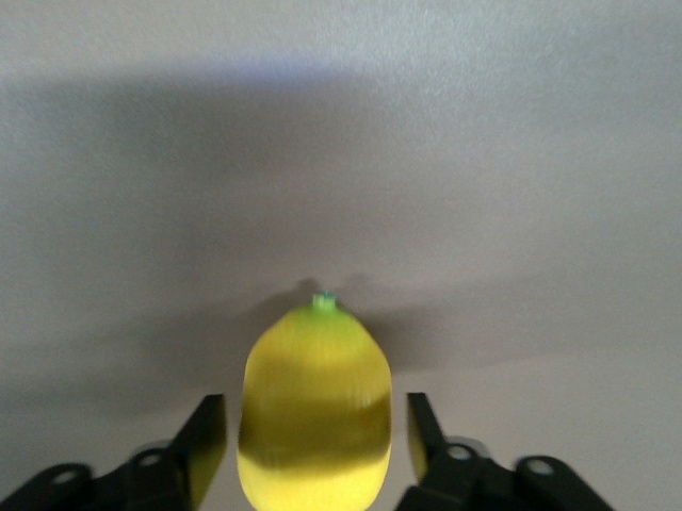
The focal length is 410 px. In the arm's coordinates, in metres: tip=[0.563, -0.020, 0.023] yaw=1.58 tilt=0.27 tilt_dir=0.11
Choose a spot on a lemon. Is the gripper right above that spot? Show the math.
Lemon: pixel (315, 409)
Going straight down, the gripper lands at: (316, 407)
Gap right in the image ≈ 0.001 m
Gap up in the image ≈ 0.025 m
Image right, in the arm's axes = (cos(yaw), sin(yaw)) = (cos(1.58), sin(1.58)) = (-0.009, 1.000)
Image up, in the arm's axes = (-sin(yaw), cos(yaw)) = (-1.000, -0.009)
Move = gap right × image right + gap up × image up = 0.001 × (-0.009, 1.000) + 0.025 × (-1.000, -0.009) = (-0.025, 0.001) m
Goal = tip + move = (0.563, -0.020) + (-0.025, 0.001) = (0.538, -0.019) m
Length of the move = √((-0.025)² + 0.001²) = 0.025 m
Lined up (within 0.02 m)? 0.025 ≥ 0.02, so no
